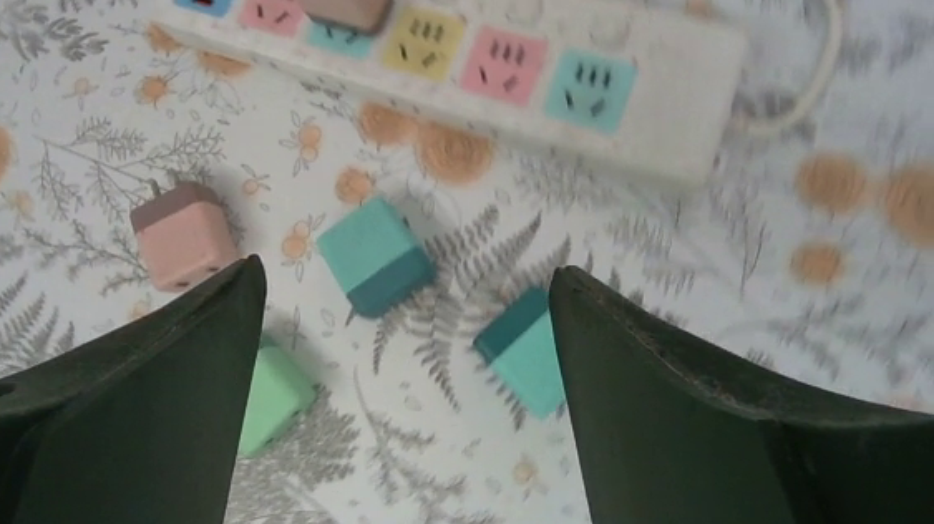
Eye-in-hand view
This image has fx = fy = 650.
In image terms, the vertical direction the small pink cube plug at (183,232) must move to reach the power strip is up.
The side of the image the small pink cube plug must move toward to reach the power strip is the right.
